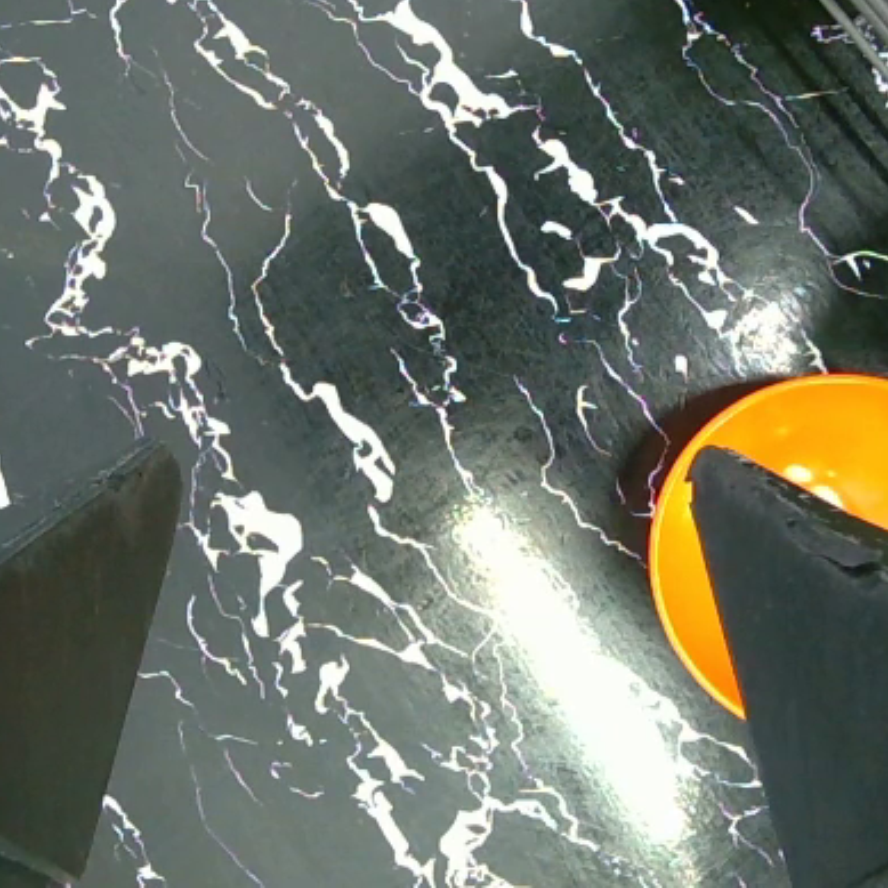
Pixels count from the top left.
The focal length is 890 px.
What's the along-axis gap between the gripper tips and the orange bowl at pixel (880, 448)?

8.4 centimeters.

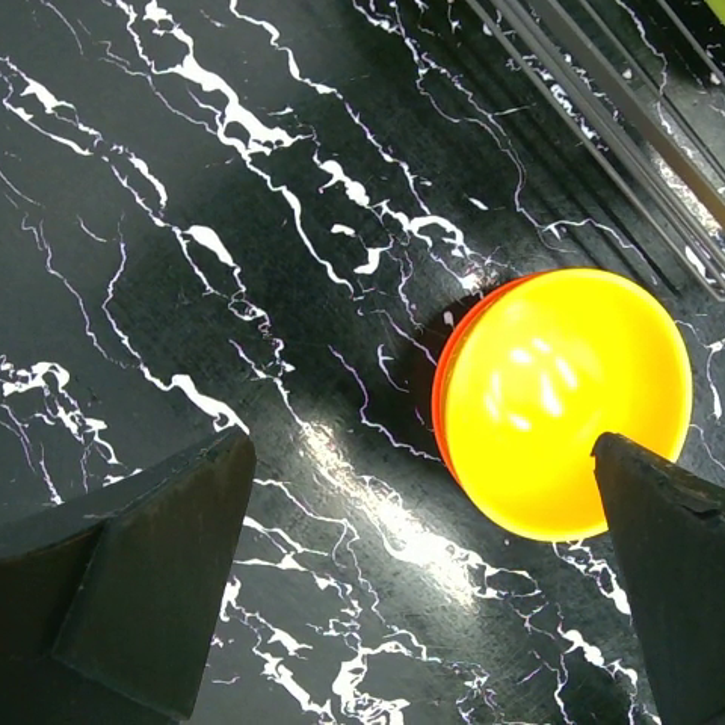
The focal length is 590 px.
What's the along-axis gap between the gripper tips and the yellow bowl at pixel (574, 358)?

9.5 centimeters.

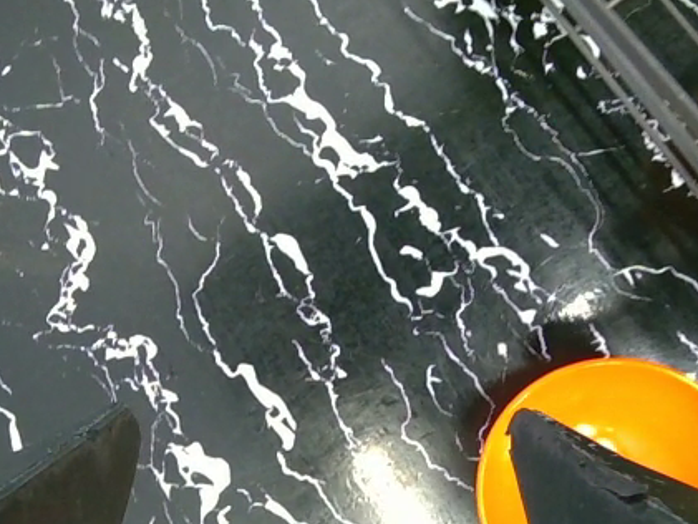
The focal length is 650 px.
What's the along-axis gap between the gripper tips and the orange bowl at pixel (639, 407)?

8.4 centimeters.

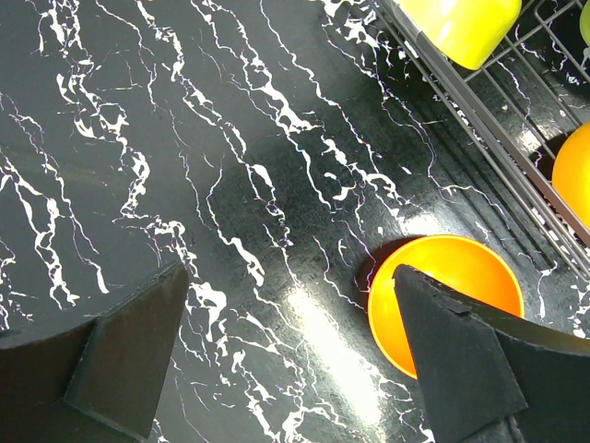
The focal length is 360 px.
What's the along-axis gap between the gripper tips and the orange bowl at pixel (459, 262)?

8.6 centimeters.

